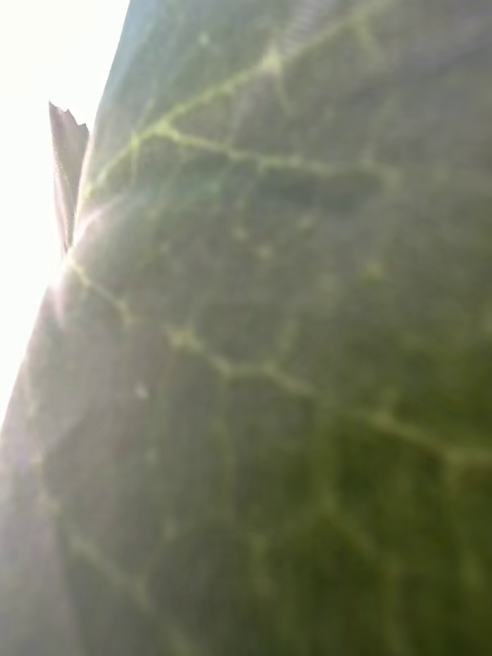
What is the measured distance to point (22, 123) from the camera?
0.638 ft

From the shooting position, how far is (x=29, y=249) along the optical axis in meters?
0.197

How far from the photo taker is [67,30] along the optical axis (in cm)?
19.3

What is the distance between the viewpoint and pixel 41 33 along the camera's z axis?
7.59 inches

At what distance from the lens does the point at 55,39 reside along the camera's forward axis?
0.634 ft

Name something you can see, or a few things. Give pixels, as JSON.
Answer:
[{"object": "leaf", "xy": [288, 359]}]

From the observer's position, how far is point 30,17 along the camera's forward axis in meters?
0.192

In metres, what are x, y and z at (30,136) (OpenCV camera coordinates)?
(-0.105, -0.094, 0.195)

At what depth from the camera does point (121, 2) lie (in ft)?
0.635

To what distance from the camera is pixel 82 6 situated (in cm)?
19.3

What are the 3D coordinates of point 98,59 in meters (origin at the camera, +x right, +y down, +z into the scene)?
(-0.071, -0.132, 0.195)
